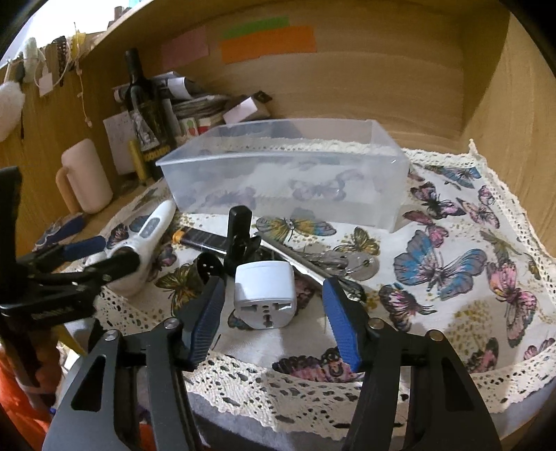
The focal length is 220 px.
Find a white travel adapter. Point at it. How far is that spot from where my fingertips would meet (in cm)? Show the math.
Where the fingertips would meet: at (274, 288), depth ≈ 12.9 cm
White travel adapter: at (265, 299), depth ≈ 11.2 cm
Ahead = object depth − fingertip depth = 11.2 − 12.9 = -1.7 cm
Right of the fingertips ≈ -0.5 cm
Down from the fingertips ≈ 0.1 cm
Total distance = √(ahead² + right² + down²) = √((-1.7)² + (-0.5)² + 0.1²) = 1.8 cm
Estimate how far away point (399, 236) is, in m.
0.180
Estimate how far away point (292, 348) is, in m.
0.118
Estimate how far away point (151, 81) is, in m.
0.287
